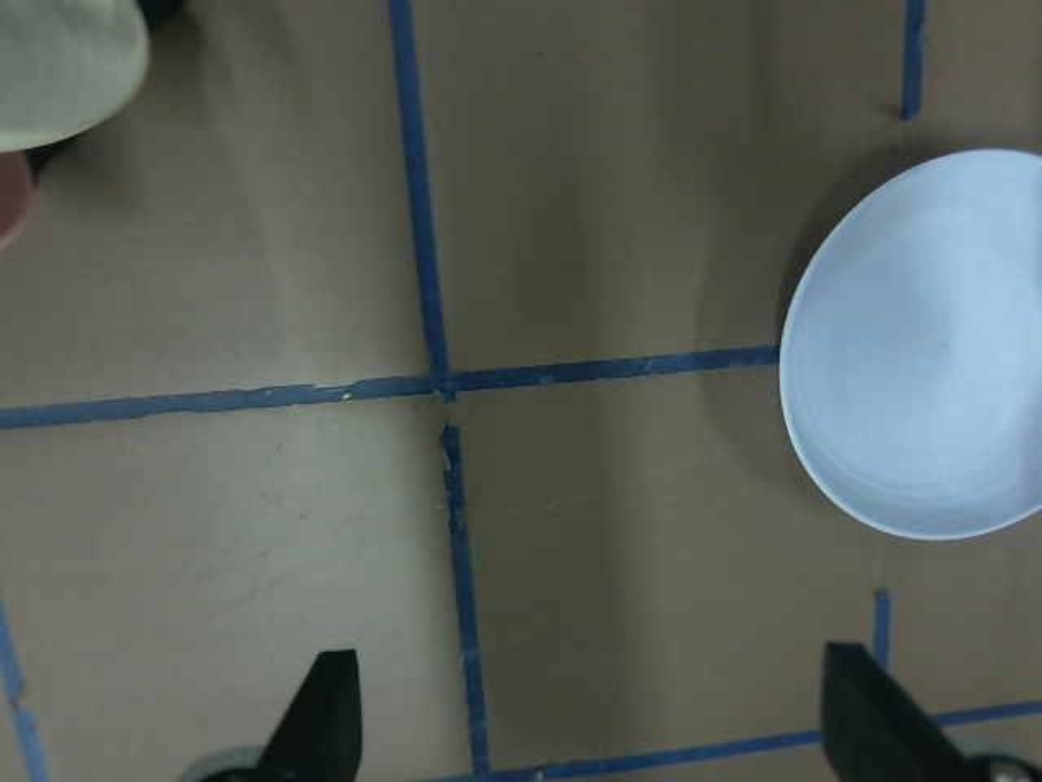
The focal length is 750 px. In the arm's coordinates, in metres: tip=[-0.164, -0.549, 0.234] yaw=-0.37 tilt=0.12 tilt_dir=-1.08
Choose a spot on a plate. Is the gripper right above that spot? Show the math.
Plate: at (914, 334)
Going straight down, the gripper lands at: (509, 418)
Error right in the image ≈ 0.218 m
Error up in the image ≈ 0.035 m
Image right, in the arm's axes = (cos(yaw), sin(yaw)) = (cos(-0.37), sin(-0.37)) = (0.932, -0.362)
Image up, in the arm's axes = (-sin(yaw), cos(yaw)) = (0.362, 0.932)
Move = error right × image right + error up × image up = 0.218 × (0.932, -0.362) + 0.035 × (0.362, 0.932) = (0.216, -0.046) m
New position = tip + move = (-0.164, -0.549) + (0.216, -0.046) = (0.052, -0.595) m
Distance to move = √(0.216² + (-0.046)²) = 0.221 m
Lined up (within 0.02 m)? 0.221 ≥ 0.02, so no
